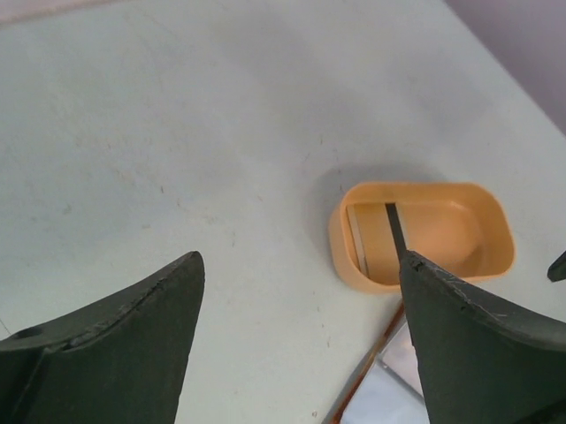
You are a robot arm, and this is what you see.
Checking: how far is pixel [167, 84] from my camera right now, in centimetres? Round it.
Looking through the camera, pixel [167, 84] is about 40 cm away.
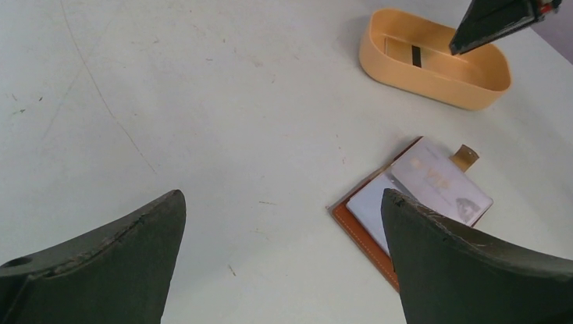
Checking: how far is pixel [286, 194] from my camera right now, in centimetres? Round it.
Looking through the camera, pixel [286, 194] is about 32 cm away.
